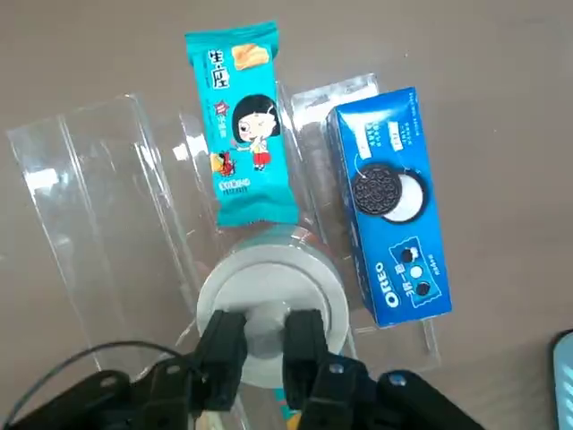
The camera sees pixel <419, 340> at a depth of 36.5 centimeters.
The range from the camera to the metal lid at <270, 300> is 16.8 centimeters.
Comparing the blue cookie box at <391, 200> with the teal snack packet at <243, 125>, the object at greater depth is the blue cookie box.
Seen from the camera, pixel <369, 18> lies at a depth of 31.7 centimeters.
